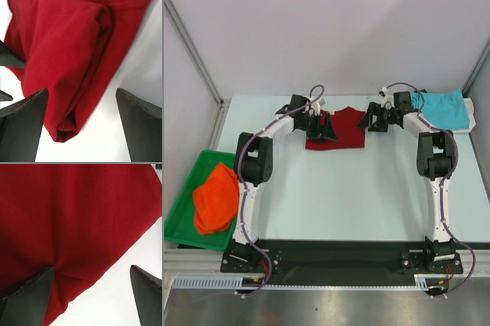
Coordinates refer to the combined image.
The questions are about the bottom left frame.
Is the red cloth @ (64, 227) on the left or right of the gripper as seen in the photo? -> left
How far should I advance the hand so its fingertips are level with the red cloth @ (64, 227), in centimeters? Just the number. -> 2.6
